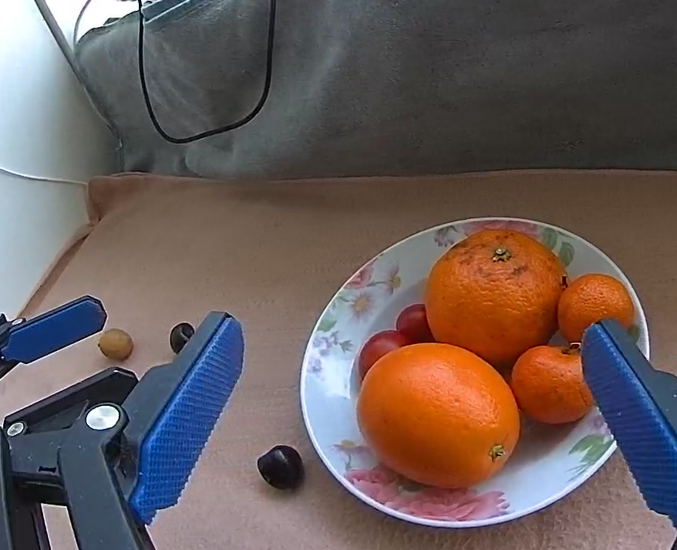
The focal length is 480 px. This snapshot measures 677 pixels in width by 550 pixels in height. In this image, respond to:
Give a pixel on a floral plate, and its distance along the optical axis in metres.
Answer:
[329,346], 0.276 metres

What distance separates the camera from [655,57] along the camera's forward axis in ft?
0.65

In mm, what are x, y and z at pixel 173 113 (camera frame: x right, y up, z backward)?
(-166, 150, -428)

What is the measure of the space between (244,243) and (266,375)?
14.1 centimetres

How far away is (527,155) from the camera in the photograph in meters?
0.30

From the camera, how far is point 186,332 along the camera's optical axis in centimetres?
35.4

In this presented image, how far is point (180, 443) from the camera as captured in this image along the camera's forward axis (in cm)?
8.5

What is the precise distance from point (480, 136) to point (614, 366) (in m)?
0.24

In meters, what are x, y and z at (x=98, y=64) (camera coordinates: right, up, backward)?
(-0.282, 0.221, -0.452)

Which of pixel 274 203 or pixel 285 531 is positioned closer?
pixel 285 531

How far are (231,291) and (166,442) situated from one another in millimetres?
308

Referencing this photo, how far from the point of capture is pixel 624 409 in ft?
0.27

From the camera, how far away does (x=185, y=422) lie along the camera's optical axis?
88 millimetres

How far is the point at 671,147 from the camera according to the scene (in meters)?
0.24

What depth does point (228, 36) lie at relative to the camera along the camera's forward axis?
1.069ft

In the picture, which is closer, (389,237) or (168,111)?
(389,237)

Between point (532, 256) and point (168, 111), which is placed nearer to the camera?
point (532, 256)

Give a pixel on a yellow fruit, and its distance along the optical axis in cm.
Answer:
(115, 342), 37.6 cm

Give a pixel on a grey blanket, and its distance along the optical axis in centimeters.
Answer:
[560, 38], 21.7 centimeters

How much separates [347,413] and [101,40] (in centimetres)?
46.1

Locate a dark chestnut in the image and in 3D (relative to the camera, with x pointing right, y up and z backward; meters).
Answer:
(281, 467), at (-0.034, -0.107, -0.246)
